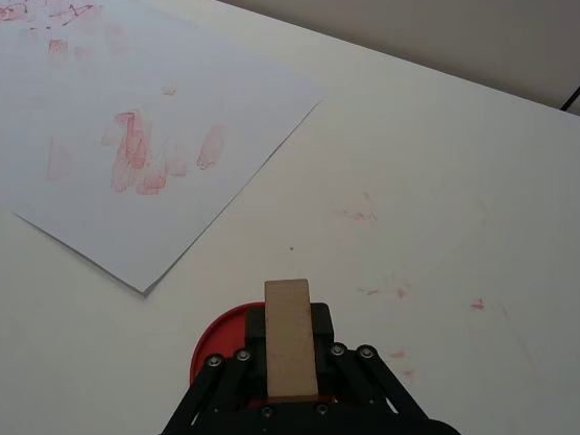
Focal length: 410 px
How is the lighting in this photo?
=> The lighting is soft and fairly dim, with the scene still easy to make out.
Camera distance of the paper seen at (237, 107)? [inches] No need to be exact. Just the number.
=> 11
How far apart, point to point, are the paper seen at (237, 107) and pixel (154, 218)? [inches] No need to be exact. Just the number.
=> 4
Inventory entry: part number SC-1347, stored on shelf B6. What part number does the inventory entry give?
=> The part number is SC-1347.
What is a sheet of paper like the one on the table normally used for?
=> It is normally used for writing, drawing or printing on.
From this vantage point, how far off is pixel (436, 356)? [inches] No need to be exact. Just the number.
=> 8
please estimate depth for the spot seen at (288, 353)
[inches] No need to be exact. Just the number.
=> 6
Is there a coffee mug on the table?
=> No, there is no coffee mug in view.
